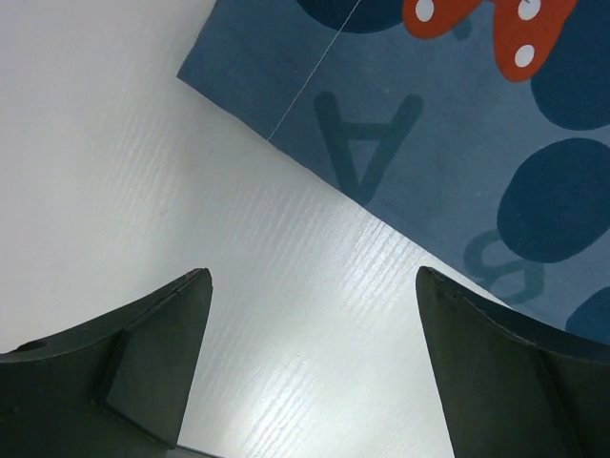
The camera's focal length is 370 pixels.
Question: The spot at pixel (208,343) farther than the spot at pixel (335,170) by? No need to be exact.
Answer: 38 millimetres

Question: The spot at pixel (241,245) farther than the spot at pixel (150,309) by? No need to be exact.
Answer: 103 millimetres

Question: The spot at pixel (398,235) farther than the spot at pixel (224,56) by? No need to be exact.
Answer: 38 millimetres

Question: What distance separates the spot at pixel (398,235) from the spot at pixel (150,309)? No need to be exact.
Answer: 141 millimetres

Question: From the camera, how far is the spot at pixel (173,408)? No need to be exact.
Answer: 112 millimetres

